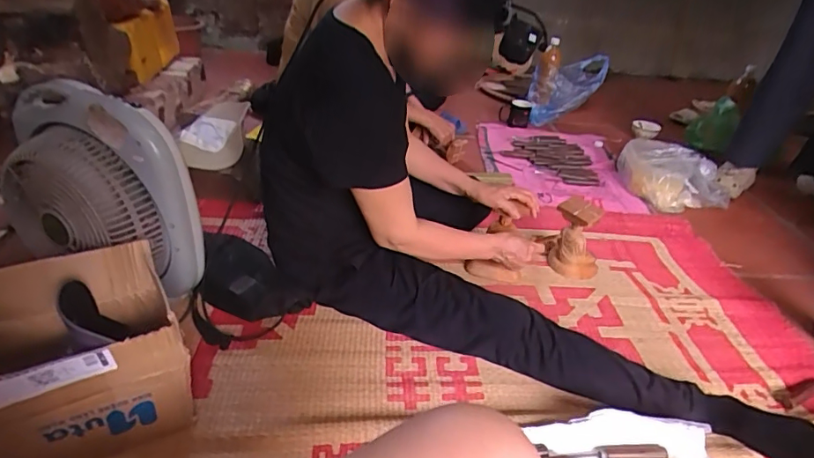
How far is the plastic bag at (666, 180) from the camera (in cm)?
155.7
